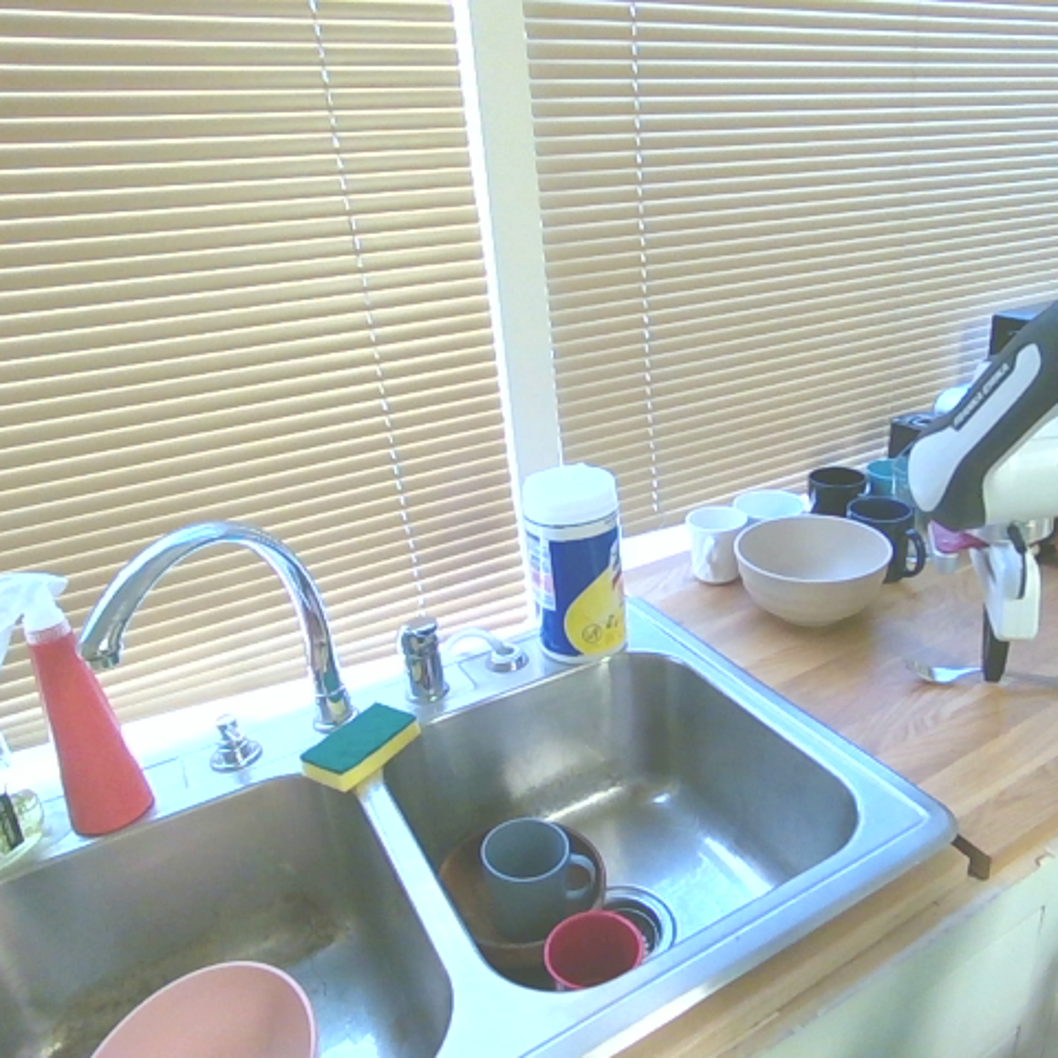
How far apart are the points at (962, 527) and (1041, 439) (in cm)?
9.4
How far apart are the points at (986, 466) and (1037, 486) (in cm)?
6.6
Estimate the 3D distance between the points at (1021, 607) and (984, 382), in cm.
25.1
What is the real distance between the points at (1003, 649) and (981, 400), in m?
0.357
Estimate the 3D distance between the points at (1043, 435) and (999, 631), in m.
0.198
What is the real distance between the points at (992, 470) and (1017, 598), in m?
0.173
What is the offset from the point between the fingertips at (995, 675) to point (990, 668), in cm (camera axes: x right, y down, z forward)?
-1.1, -0.9, -1.5
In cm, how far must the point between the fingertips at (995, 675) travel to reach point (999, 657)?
3.4
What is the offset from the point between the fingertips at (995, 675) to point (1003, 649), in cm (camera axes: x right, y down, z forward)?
-0.5, -3.3, -3.2
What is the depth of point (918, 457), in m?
0.742
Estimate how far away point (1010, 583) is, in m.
0.797
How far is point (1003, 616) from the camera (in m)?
0.805
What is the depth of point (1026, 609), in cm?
79.8
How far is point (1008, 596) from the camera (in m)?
0.799
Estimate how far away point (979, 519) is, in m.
0.726
